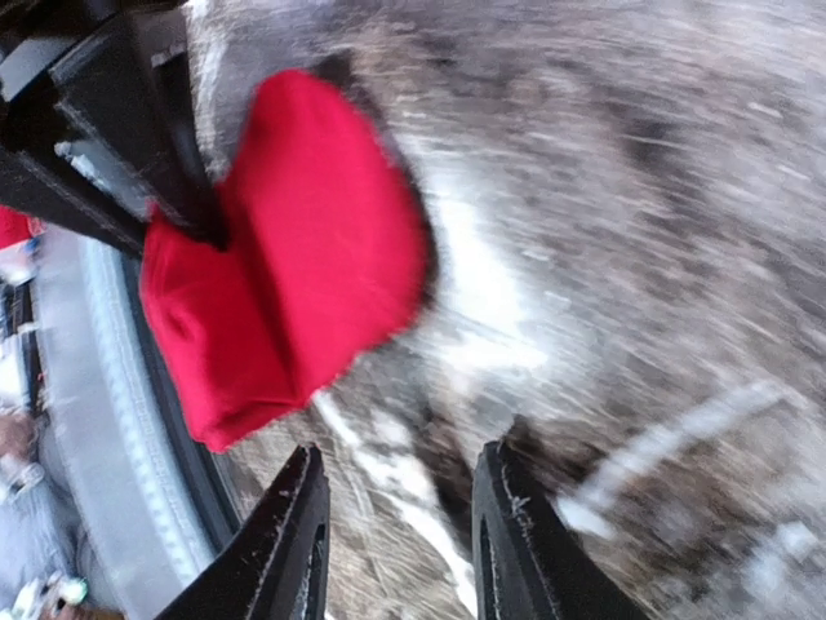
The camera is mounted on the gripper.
How close are the fingertips to the red fabric at (260, 322), distance-wise?
6.4 centimeters
